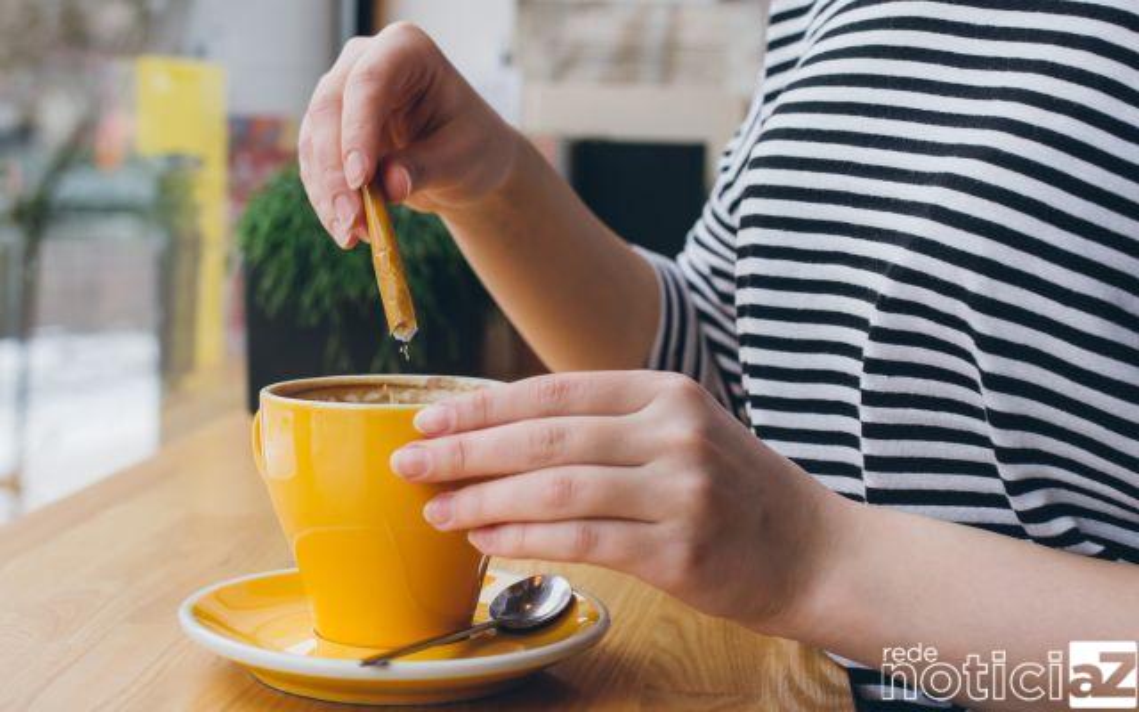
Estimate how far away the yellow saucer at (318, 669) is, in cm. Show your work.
Edges: (177, 610), (600, 640)
True span ≈ 18.4 cm
Apparent span = sqrt((600 - 177)^2 + (640 - 610)^2) = 424 px
Focal length ≈ 1270 px
Depth = focal length * true span / apparent span = 1270 * 18.4 / 424 = 55.1 cm
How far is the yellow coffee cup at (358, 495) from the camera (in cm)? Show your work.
Edges: (372, 375), (372, 649)
True span ≈ 12.2 cm
Apparent span = 649 - 375 = 274 px
Depth = focal length * true span / apparent span = 1270 * 12.2 / 274 = 56.5 cm
